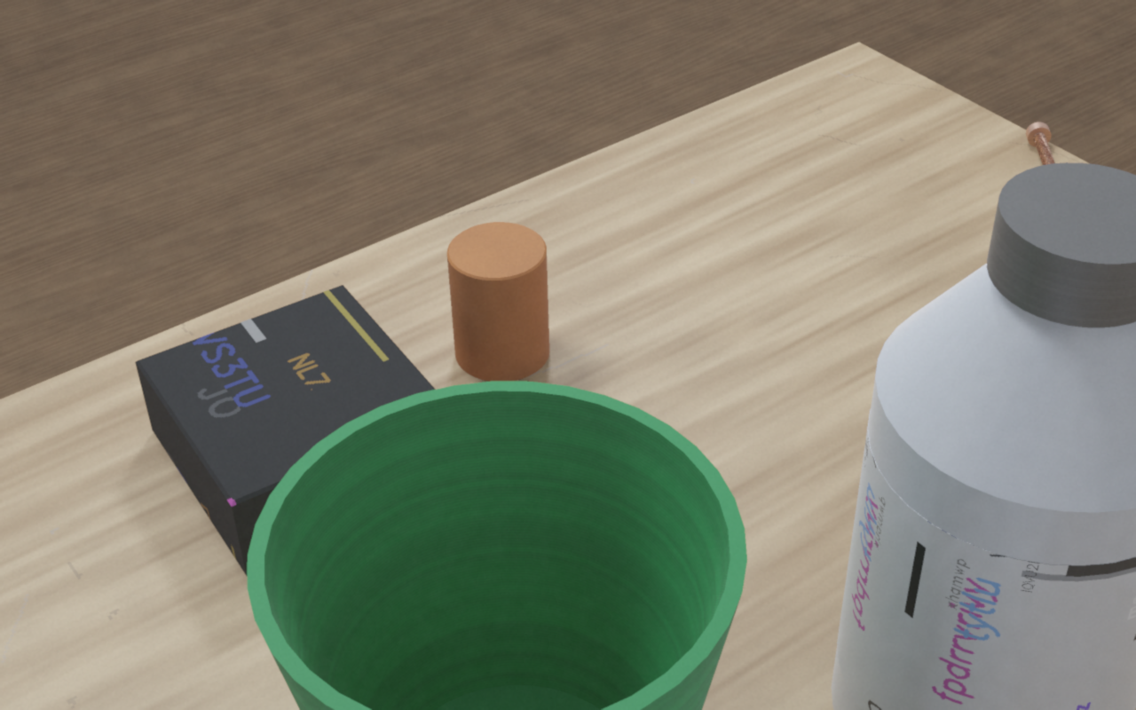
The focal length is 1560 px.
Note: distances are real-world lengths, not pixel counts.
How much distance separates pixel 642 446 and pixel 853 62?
0.30m

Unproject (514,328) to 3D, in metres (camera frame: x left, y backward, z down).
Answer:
(0.014, -0.417, -0.007)

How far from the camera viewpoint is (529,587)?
0.33 metres

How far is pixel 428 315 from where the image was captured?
0.45m

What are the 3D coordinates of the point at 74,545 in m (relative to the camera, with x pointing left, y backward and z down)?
(0.121, -0.384, 0.047)

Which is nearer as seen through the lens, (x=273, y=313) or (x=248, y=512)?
(x=248, y=512)

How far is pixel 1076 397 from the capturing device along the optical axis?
0.853 feet

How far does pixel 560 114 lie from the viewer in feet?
7.63

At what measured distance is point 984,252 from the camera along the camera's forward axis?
1.549ft

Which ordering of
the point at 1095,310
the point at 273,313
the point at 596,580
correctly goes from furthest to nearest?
1. the point at 273,313
2. the point at 596,580
3. the point at 1095,310

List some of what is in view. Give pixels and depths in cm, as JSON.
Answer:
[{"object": "box", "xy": [268, 399], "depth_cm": 38.6}]

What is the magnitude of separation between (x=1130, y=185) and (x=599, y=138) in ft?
6.66

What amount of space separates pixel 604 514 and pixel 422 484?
0.121 feet

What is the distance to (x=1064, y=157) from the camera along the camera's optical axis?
0.51 metres

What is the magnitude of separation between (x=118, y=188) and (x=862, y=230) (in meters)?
1.87

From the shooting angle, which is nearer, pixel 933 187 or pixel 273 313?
pixel 273 313

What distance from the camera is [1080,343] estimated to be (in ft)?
0.85

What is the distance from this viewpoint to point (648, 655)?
318 millimetres
